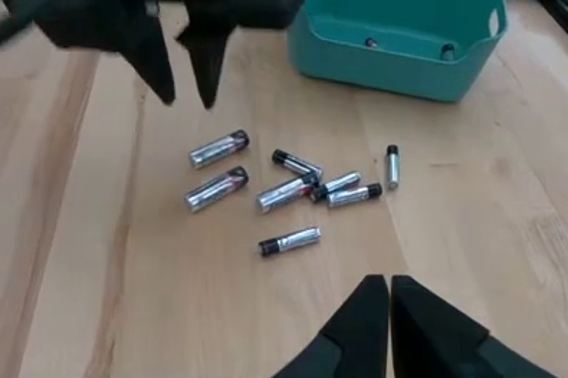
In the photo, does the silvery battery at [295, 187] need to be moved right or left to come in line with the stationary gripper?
Right.
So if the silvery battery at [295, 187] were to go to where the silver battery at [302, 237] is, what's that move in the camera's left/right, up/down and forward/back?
Right 0.8 centimetres, then down 3.6 centimetres, then back 2.7 centimetres.
